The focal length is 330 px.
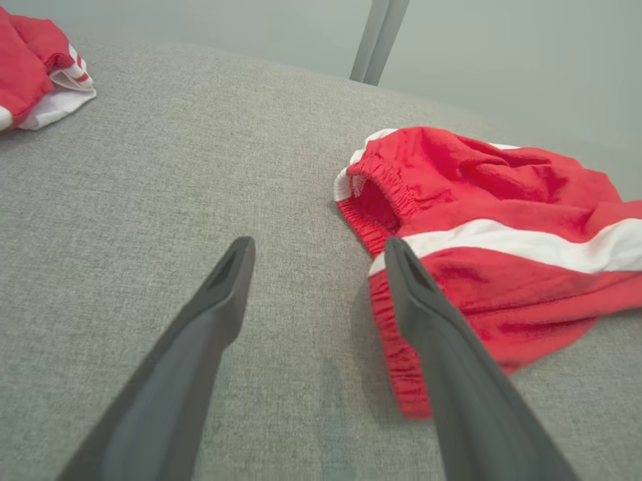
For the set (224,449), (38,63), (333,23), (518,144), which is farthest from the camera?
(333,23)

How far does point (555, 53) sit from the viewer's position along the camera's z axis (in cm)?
68.6

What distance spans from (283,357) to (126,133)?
0.566ft

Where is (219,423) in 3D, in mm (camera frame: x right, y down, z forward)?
(-38, 70, 124)

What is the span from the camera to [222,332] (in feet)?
0.255

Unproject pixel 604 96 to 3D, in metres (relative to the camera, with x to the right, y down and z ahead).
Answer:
(0.674, -0.342, 0.761)

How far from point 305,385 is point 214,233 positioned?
87 millimetres

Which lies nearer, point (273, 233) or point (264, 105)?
point (273, 233)

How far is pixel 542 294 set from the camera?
15.7 centimetres

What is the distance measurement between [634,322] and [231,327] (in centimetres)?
26.6

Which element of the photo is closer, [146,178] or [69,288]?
[69,288]

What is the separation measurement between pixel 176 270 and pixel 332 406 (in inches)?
3.64

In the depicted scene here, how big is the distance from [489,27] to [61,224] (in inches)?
31.38

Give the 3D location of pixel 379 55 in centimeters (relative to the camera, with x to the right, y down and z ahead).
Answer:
(12.3, -38.8, 67.2)

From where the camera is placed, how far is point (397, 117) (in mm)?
326

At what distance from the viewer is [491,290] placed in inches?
5.92

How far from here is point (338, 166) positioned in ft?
0.770

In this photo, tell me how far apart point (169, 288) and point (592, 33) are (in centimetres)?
93.6

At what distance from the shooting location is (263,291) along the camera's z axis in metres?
0.158

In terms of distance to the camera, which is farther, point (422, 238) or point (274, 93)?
point (274, 93)

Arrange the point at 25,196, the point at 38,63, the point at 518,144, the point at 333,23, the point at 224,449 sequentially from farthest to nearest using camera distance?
the point at 333,23 > the point at 518,144 > the point at 38,63 > the point at 25,196 > the point at 224,449

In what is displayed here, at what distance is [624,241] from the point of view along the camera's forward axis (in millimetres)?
181

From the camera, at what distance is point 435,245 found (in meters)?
0.153
